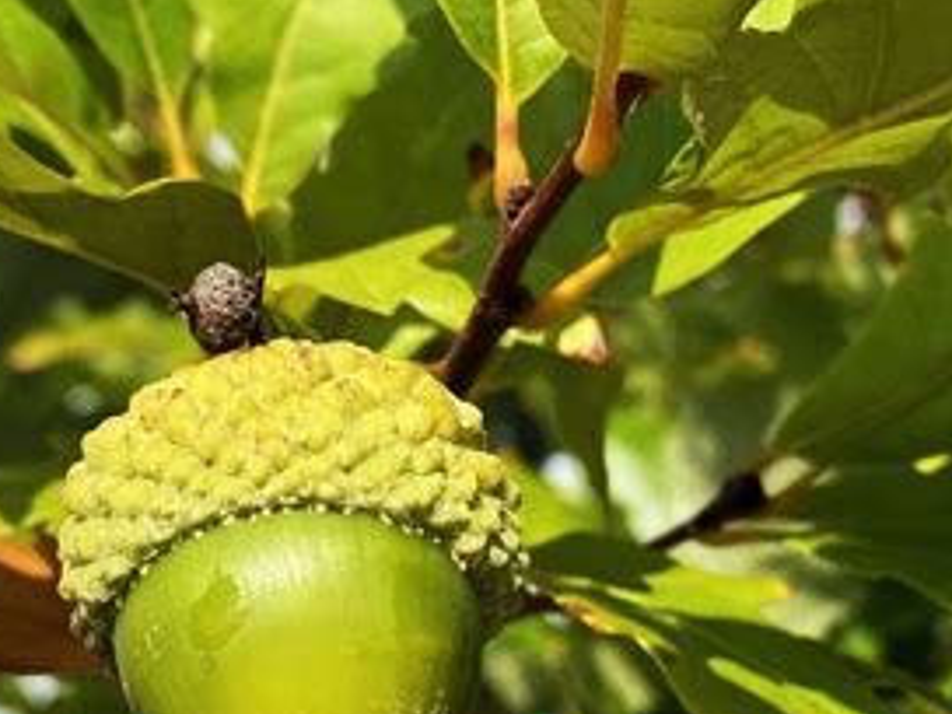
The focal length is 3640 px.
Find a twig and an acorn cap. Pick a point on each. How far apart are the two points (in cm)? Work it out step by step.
Twig: at (516, 260), depth ~ 21.8 cm
Acorn cap: at (285, 467), depth ~ 20.9 cm
Offset across the image ~ 1.8 cm
Depth offset = 21.8 - 20.9 = 0.9 cm
Total distance = sqrt(offset across the image**2 + depth offset**2) = sqrt(1.8**2 + 0.9**2) = 2.0 cm
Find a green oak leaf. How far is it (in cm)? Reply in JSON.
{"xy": [799, 698], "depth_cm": 22.8}
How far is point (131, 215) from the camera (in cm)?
21.9
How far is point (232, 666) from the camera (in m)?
0.201
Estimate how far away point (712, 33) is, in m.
0.205
